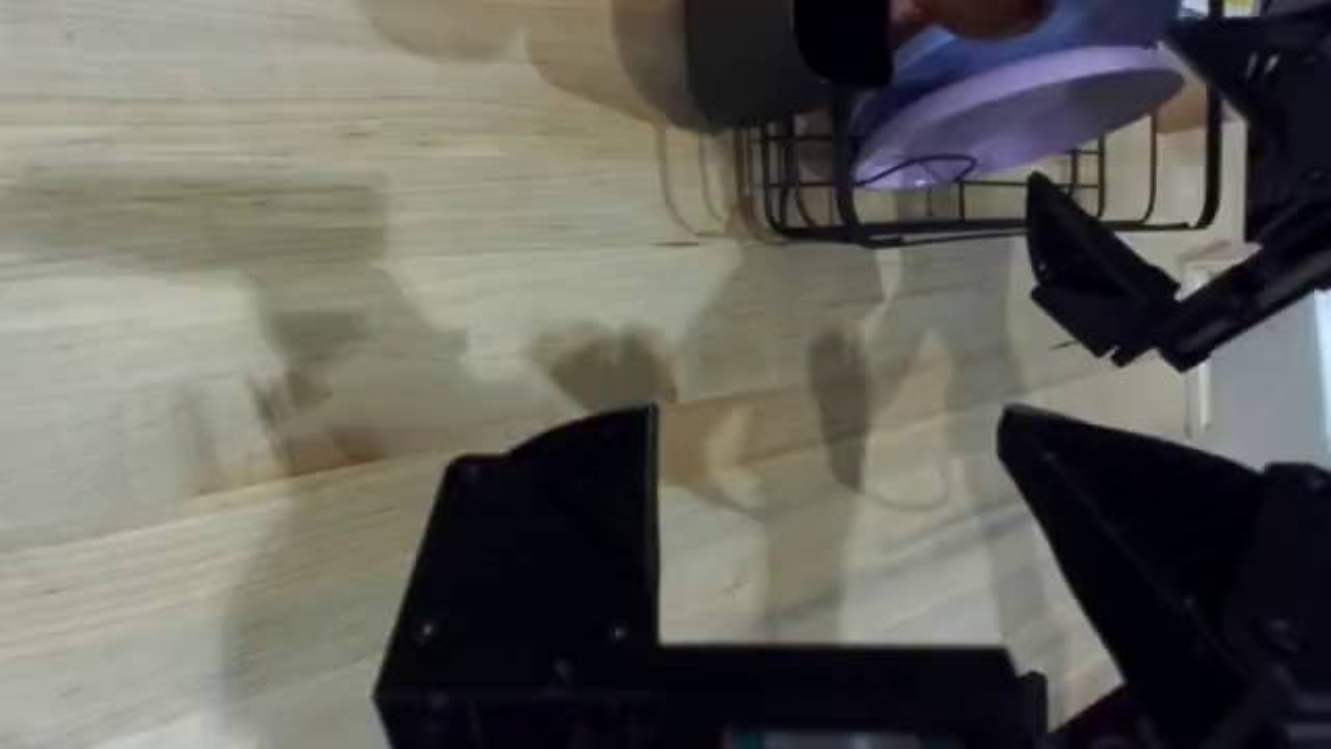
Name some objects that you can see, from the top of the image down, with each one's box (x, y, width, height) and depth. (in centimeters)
1. purple plate: [855, 48, 328, 141], 44.1 cm
2. black wire dish rack: [738, 87, 485, 163], 47.7 cm

